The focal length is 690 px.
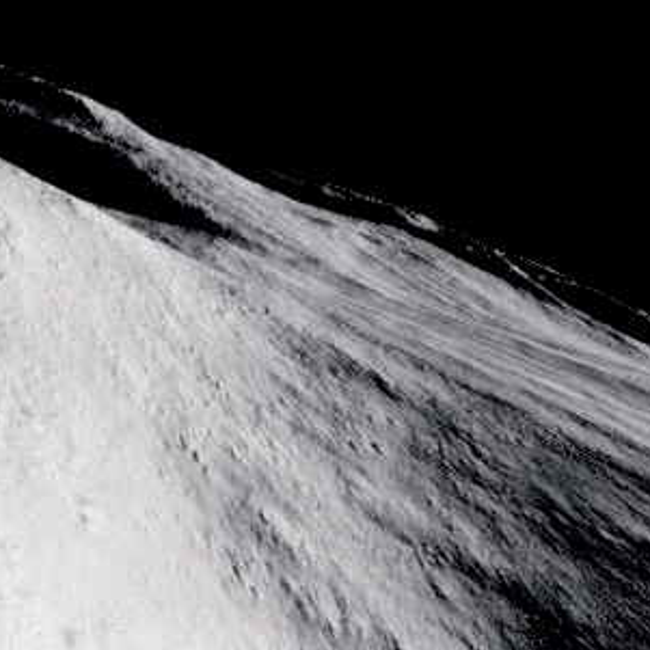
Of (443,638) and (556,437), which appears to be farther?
(556,437)

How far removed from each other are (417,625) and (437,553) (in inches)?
338

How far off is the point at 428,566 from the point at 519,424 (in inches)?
1601

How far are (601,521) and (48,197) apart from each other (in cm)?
5399

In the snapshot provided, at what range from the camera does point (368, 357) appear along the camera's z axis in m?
80.3

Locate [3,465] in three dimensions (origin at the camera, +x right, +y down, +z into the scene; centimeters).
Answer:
(-1129, 495, 2282)

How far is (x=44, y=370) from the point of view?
3168 cm

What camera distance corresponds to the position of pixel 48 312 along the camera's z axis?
36.6 metres

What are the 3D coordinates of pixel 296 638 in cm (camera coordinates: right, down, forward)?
(-131, 1364, 2932)

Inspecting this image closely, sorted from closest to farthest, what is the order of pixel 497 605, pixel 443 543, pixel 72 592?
1. pixel 72 592
2. pixel 497 605
3. pixel 443 543

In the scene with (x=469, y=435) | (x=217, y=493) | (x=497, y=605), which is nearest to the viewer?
(x=217, y=493)

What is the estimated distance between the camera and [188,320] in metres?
55.4

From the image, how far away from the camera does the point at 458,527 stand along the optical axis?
49.7 meters

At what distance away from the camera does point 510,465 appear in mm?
66100

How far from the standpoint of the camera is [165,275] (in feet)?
203

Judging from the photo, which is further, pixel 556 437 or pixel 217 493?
pixel 556 437

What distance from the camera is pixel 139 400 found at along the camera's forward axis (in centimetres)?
3701

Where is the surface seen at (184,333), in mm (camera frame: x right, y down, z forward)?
(-10887, 788, 51807)

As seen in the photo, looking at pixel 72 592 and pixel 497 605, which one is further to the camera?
pixel 497 605

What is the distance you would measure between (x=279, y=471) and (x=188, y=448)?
7.19 metres

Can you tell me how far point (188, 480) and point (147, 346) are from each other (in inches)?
508

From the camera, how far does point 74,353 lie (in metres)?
35.5

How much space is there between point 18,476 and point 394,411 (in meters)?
46.6
